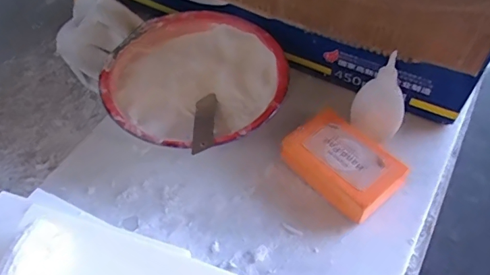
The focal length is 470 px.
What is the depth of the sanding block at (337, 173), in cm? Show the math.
Edges: (298, 127), (386, 200)
Physical size ≈ 9.9 cm
Size in pixels = √((386 - 298)² + (200 - 127)²) = 114 px
Depth = focal length · physical size / size in pixels = 470 · 9.9 / 114 = 40.8 cm
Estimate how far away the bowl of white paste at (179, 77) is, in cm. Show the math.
Edges: (99, 79), (288, 79)
Physical size ≈ 18.2 cm
Size in pixels = 288 - 99 = 189 px
Depth = focal length · physical size / size in pixels = 470 · 18.2 / 189 = 45.3 cm
